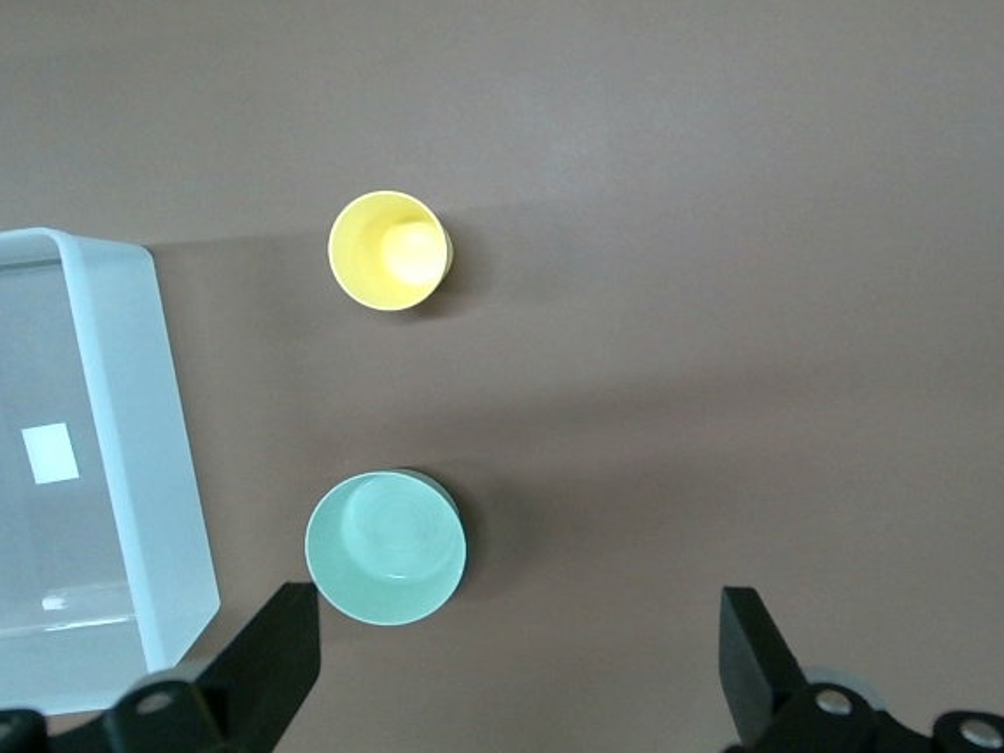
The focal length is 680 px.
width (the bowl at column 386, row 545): 12.2 cm
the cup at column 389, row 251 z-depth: 51.0 cm
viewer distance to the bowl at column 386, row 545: 54.4 cm
